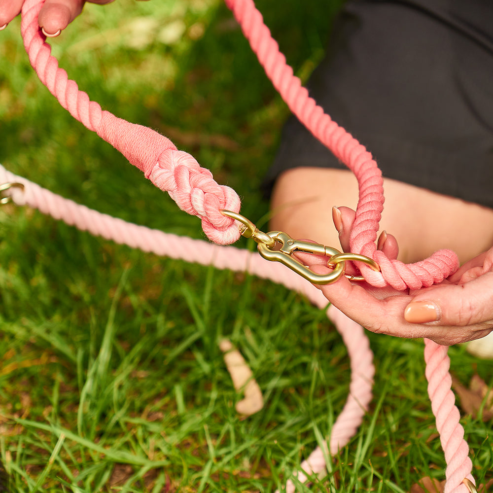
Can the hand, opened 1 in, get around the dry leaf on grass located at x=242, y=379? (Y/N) Y
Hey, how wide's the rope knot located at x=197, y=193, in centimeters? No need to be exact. Roughly 2 cm
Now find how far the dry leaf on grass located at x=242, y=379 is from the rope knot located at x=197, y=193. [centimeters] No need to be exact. Roughly 17 cm
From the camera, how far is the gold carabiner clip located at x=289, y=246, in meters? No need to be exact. Roughly 0.36 m
